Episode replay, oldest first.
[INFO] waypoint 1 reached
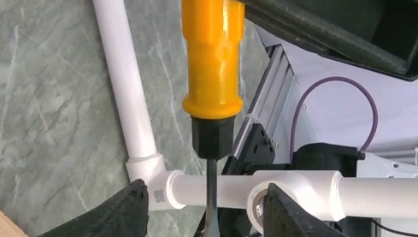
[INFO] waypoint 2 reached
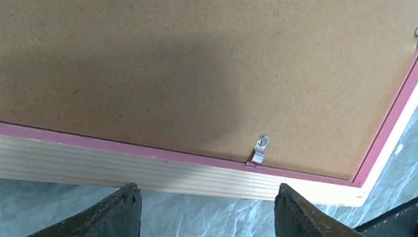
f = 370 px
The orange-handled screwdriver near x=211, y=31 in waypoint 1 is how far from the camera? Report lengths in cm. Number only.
10.2
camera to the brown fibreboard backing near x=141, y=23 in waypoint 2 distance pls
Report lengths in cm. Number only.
13.9
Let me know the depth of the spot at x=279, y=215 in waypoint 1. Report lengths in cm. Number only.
10.4
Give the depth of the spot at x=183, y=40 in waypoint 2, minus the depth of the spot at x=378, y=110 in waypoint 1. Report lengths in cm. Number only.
-52.5
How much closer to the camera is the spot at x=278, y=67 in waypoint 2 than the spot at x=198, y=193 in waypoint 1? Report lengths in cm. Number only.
11.3
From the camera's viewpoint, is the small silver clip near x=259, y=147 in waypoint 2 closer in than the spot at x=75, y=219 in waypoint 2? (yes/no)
no
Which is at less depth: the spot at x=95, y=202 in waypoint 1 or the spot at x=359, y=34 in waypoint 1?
spot at x=359, y=34 in waypoint 1
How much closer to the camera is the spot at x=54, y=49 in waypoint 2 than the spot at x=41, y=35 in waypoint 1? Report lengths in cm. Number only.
15.8
